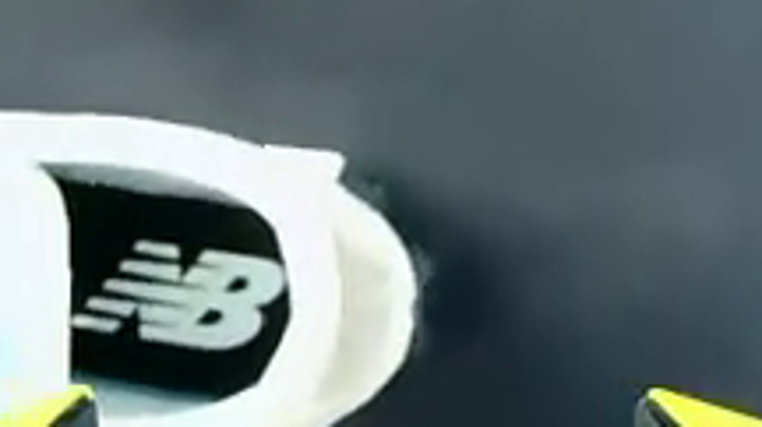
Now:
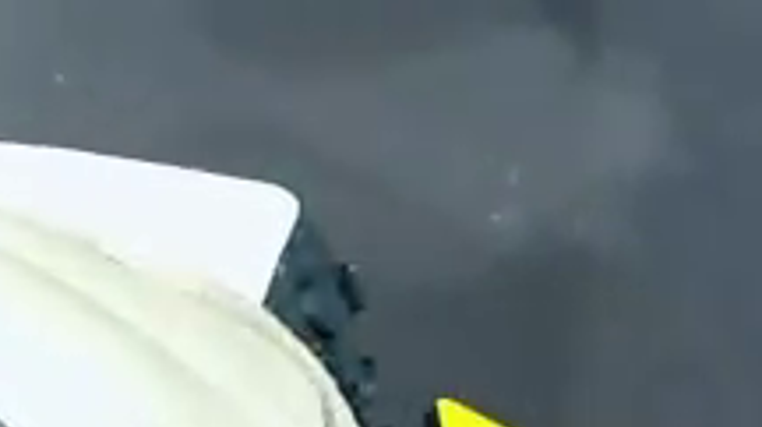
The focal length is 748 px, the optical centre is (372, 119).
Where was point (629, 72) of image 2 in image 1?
[304, 102]
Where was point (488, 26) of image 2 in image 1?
[71, 30]
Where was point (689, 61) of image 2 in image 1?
[421, 84]
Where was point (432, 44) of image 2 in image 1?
out of view
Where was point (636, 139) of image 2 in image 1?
hidden
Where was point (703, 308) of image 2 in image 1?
out of view
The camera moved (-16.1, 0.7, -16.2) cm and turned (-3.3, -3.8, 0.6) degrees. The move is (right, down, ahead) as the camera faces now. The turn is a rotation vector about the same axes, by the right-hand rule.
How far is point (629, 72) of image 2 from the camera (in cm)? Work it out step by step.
Match in image 1: (304, 102)
Lens distortion: too large to triangulate
Depth by eye ~ 42.8 cm
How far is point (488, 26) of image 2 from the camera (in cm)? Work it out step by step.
Match in image 1: (71, 30)
Lens distortion: too large to triangulate
Depth by eye ~ 42.5 cm
